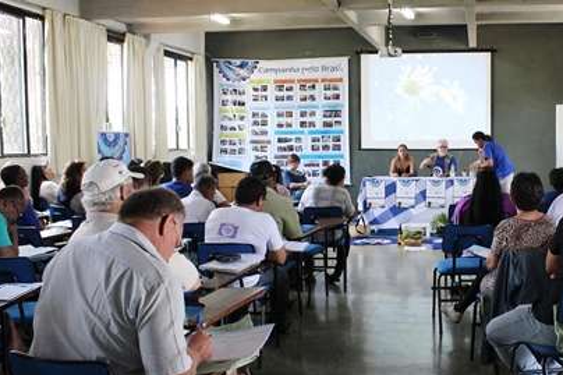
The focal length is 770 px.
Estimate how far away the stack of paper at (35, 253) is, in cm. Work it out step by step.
Edges: (18, 248), (57, 250)
Physical span ≈ 23.5 cm
Span in pixels = √((57 - 18)² + (250 - 248)²) = 39 px
Depth = focal length · physical span / span in pixels = 770 · 23.5 / 39 = 464.0 cm
